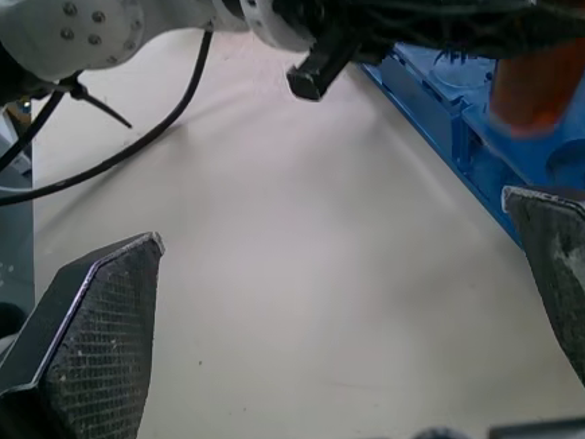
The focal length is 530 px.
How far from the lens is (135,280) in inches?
3.52

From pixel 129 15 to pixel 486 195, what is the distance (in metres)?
0.171

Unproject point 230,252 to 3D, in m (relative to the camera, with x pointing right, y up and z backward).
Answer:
(-0.030, -0.016, -0.257)

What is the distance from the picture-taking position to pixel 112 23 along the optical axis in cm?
22.1

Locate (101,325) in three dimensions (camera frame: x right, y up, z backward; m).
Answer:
(-0.027, -0.015, -0.075)

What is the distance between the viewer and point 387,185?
0.261 metres

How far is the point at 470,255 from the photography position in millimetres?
230

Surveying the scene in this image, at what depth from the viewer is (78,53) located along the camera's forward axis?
0.763ft

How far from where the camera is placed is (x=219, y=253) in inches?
10.16

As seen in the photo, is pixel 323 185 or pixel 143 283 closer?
pixel 143 283

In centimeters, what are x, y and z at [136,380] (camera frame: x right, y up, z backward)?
(-2.5, -2.6, -8.4)

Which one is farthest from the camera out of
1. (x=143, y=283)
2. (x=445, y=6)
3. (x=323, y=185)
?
(x=323, y=185)

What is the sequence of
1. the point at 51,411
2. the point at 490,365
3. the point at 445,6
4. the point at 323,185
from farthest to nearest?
the point at 323,185
the point at 490,365
the point at 445,6
the point at 51,411

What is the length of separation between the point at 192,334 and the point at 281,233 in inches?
2.46

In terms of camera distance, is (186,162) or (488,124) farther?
(186,162)

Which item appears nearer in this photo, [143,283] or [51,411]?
[51,411]

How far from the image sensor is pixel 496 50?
160mm

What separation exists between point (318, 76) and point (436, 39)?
0.130 feet

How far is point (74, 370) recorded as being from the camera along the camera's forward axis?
2.63 inches

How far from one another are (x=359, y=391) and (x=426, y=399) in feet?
0.083

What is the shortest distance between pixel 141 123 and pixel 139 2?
119 mm

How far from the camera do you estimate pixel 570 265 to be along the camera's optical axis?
80 mm

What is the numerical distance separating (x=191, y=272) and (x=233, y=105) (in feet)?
0.375
